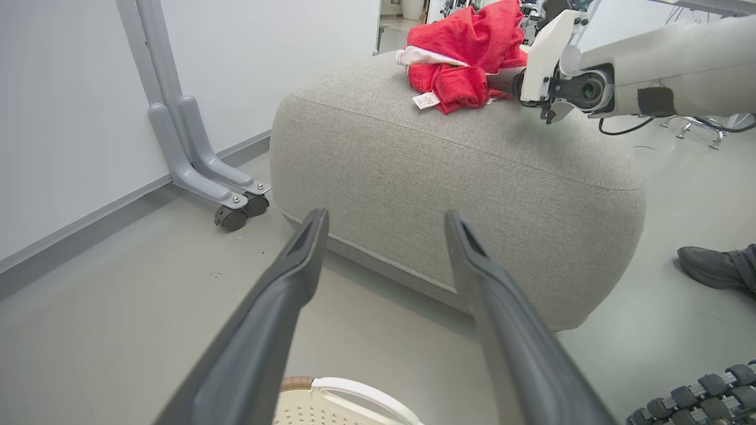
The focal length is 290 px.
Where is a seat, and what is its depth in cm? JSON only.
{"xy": [449, 164], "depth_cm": 35.6}
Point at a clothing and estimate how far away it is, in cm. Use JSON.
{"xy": [466, 58], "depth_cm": 39.8}
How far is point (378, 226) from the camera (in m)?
0.43
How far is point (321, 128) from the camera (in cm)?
41.4
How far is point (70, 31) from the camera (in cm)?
41.2
